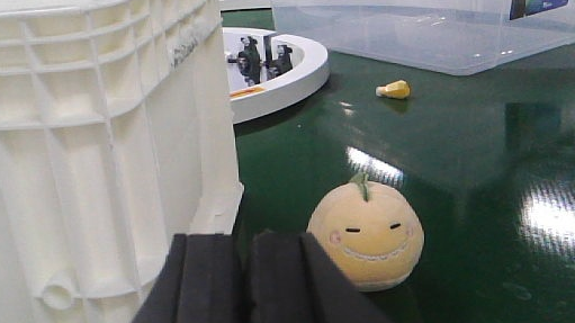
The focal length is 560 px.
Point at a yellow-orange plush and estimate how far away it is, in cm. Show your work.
Pixel: (365, 238)
Edge pixels: (333, 189), (409, 275)
Size in pixels = √((409 − 333)² + (275 − 189)²) = 115 px
Physical size ≈ 7.1 cm
Depth = focal length × physical size / size in pixels = 560 × 7.1 / 115 = 34.6 cm
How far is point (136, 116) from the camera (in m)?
0.261
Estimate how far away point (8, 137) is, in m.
0.252
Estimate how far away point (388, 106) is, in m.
0.739
